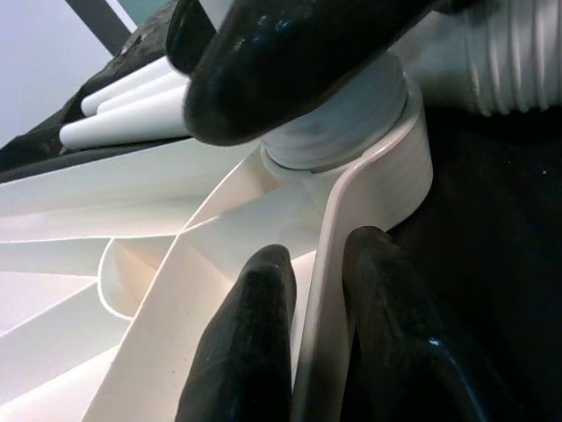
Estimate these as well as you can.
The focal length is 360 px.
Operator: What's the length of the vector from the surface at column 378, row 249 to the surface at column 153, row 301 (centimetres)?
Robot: 8.3 centimetres or so.
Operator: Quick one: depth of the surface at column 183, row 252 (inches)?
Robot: Maybe 5.5 inches.
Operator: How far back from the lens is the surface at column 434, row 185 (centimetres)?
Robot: Maybe 12.7 centimetres.
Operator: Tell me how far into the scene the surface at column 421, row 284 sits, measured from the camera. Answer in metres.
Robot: I'd say 0.068 metres.
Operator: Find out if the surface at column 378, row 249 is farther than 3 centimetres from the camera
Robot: yes
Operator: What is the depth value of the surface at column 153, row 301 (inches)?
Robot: Approximately 4.9 inches.
